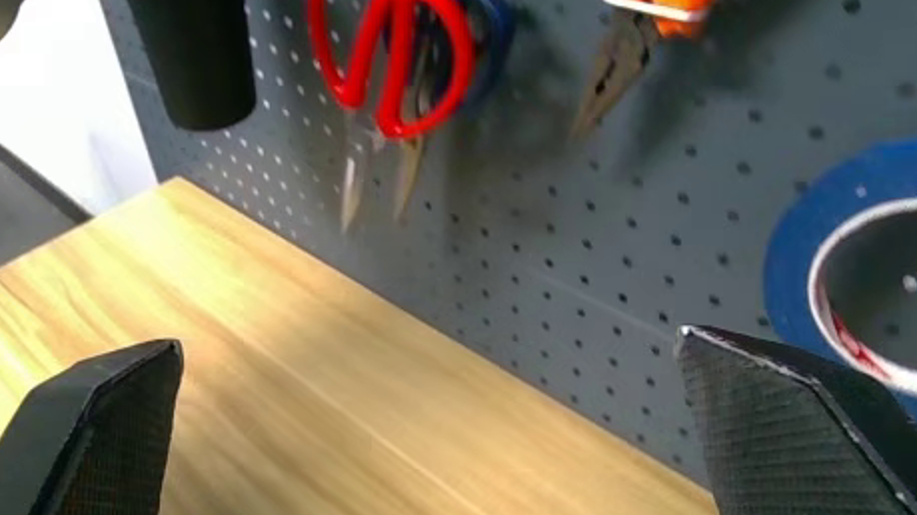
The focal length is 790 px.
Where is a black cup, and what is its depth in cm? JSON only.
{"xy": [178, 24], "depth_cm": 45.5}
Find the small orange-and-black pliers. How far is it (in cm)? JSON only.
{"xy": [658, 4], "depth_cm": 29.0}
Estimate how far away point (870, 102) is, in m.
0.285
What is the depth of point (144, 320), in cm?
63.4
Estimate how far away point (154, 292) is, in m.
0.660
